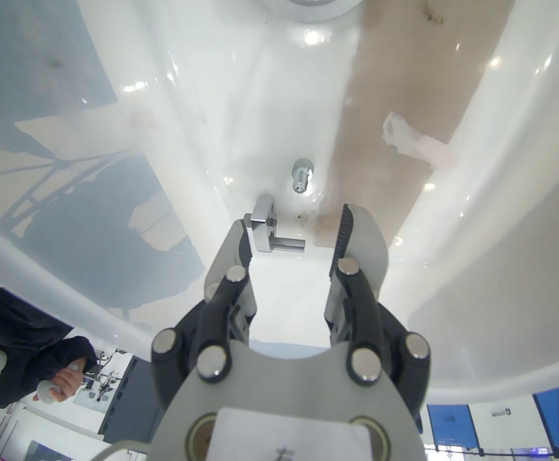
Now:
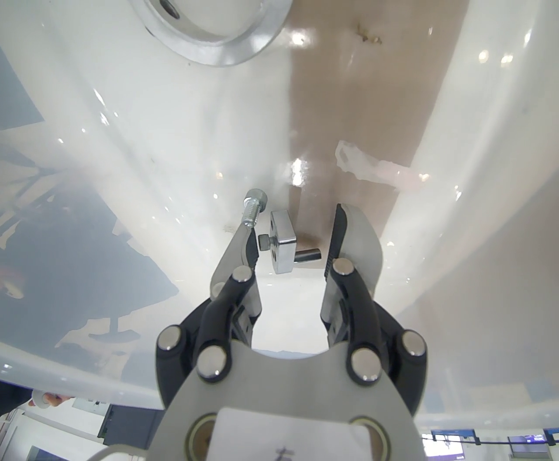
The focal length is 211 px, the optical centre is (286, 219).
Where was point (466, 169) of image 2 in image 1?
[497, 150]
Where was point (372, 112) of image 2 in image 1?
[424, 87]
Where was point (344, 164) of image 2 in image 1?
[389, 136]
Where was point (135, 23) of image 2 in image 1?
out of view
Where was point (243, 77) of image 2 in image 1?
[313, 43]
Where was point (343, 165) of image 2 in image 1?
[388, 137]
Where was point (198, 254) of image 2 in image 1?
hidden
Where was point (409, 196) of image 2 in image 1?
[442, 174]
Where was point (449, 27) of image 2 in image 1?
[498, 17]
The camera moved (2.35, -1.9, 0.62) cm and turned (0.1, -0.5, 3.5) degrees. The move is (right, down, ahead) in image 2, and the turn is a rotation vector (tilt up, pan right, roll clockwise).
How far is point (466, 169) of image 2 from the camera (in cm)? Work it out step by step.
Same point in image 1: (497, 150)
Lens distortion: too large to triangulate
Depth by eye ≈ 10.2 cm
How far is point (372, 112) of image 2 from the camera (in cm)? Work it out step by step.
Same point in image 1: (424, 87)
Lens distortion: small
With the camera's turn undone = (424, 87) rotated by (-0.1, 0.5, -3.5) degrees = (418, 79)
Parallax in x = 418 - 372 = 46 px
Pixels from centre = 418 - 286 = 132 px
Depth = (focal length * move right - pixels from centre * move ahead) / parallax = (211 * 2.35 - 132 * 0.62) / 46 = (495.85 - 81.84) / 46 = 414.01 / 46 = 9.0 cm
